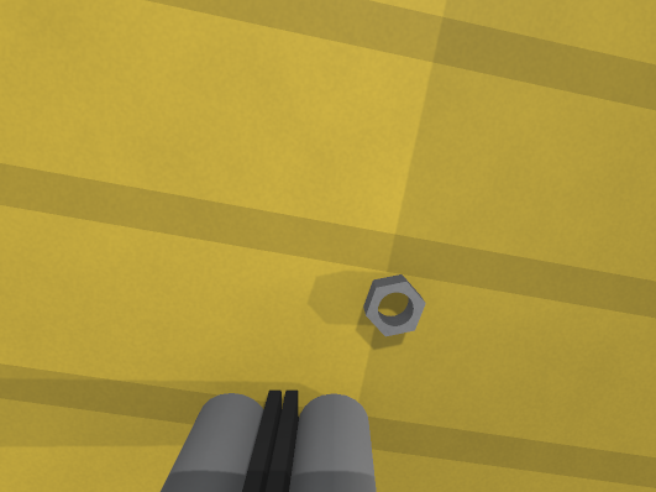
Camera view: the nut left or right of the gripper? -> right
is the spot at pixel column 646, row 293 more right than the gripper fingers
(yes/no) -> yes
Estimate how much forward motion is left before the fingertips draw even with the spot at pixel column 646, row 293. -> approximately 5mm
in gripper frame, up/down to the nut? -> up: 21mm
